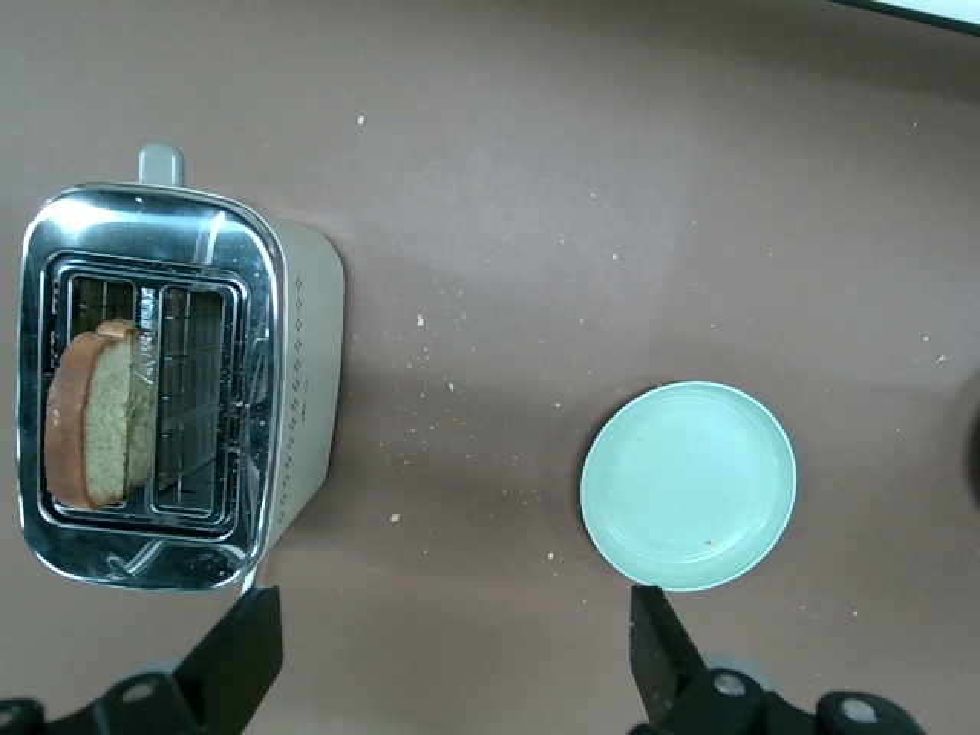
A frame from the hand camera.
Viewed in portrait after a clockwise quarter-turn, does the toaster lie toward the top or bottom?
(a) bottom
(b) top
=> b
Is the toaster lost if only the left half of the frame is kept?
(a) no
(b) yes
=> a
